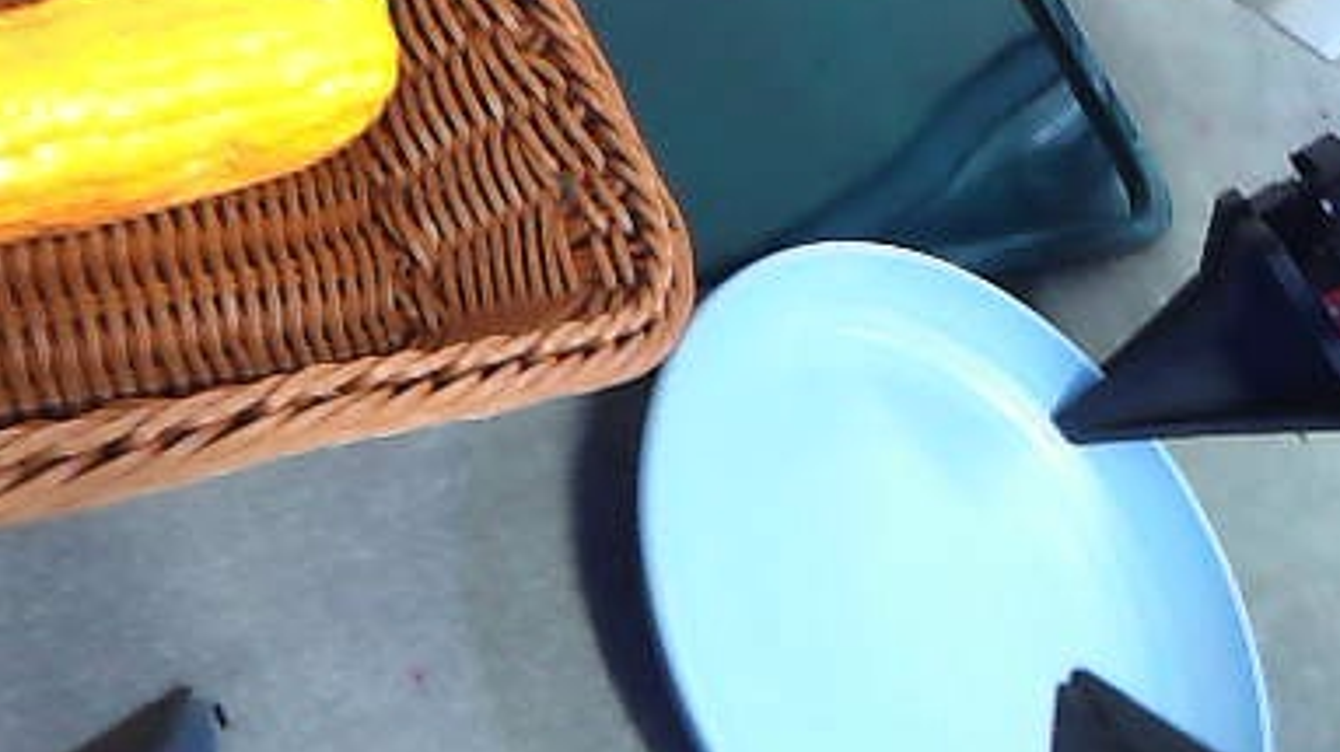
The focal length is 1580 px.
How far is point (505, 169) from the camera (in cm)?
36.7
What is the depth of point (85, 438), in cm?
25.7
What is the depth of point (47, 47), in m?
0.30
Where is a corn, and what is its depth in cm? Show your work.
Position in the image: (78, 110)
Endpoints: (39, 3), (94, 224)
Size in pixels = sqrt((94 - 39)^2 + (224 - 3)^2) = 228 px
True size: about 4.3 cm
Distance from the camera = focal length * true size / size in pixels = 1580 * 4.3 / 228 = 29.8 cm
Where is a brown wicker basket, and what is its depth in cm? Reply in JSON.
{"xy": [484, 260], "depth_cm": 36.6}
